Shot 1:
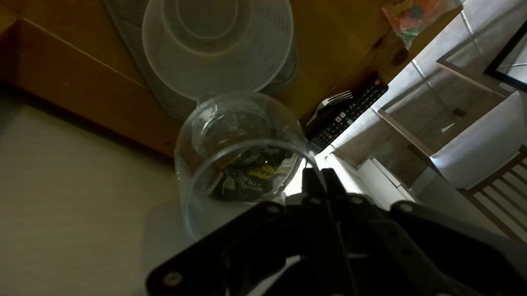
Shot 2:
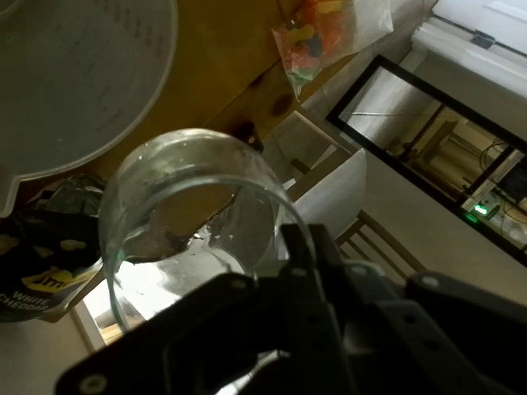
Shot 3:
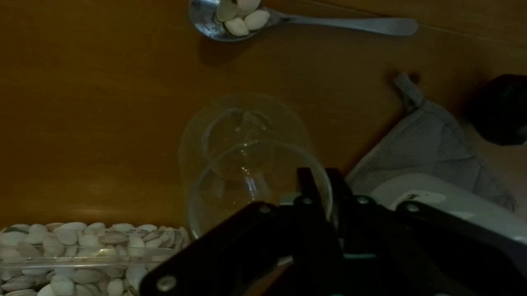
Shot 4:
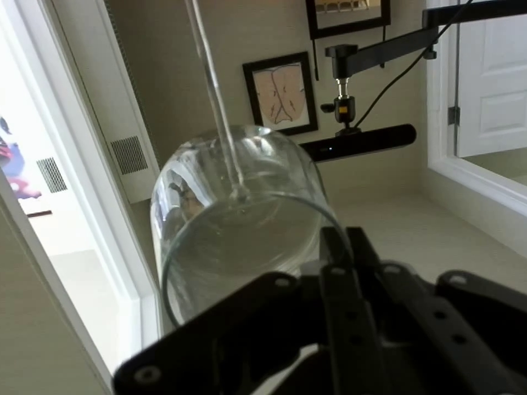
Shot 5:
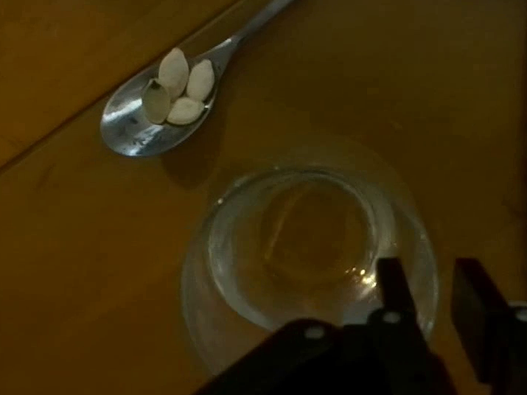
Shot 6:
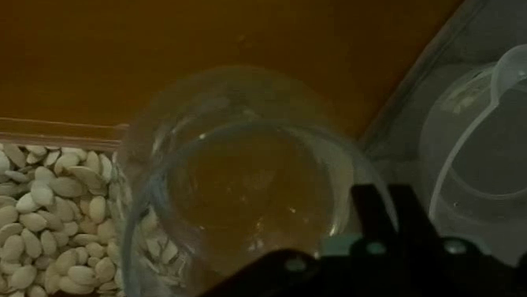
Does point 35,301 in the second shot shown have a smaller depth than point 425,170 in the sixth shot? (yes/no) No.
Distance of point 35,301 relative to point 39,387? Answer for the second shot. 11.9 centimetres.
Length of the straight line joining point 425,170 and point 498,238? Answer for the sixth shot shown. 9.5 centimetres.
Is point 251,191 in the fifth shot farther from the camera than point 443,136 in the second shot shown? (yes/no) No.
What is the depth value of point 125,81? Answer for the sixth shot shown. 38.1 centimetres.
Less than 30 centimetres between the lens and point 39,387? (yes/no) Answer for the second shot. No.
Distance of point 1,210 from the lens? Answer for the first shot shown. 29.0 centimetres.
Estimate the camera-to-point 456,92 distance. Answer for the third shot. 27.2 centimetres.
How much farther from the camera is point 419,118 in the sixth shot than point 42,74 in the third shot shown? 16.1 centimetres.
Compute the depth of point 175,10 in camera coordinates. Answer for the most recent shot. 36.7 centimetres.
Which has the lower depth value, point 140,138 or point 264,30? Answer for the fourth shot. Point 140,138.
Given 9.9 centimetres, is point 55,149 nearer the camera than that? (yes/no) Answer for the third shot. No.
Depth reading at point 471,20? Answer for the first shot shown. 144.1 centimetres.
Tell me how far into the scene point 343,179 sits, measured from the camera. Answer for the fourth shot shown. 200.9 centimetres.
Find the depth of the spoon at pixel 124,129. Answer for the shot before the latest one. 24.0 centimetres.
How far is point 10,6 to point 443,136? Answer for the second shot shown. 319.7 centimetres.
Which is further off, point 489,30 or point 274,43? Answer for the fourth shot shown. Point 274,43.
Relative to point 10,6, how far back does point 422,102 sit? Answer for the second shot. 249.4 centimetres.
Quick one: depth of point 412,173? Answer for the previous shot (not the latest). 24.5 centimetres.
